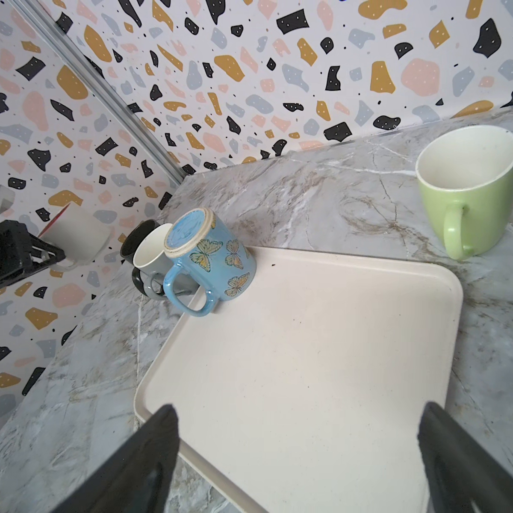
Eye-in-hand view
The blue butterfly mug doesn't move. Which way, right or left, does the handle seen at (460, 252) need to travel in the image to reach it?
left
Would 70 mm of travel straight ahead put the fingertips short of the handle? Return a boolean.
True
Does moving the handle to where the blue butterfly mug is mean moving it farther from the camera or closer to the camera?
farther
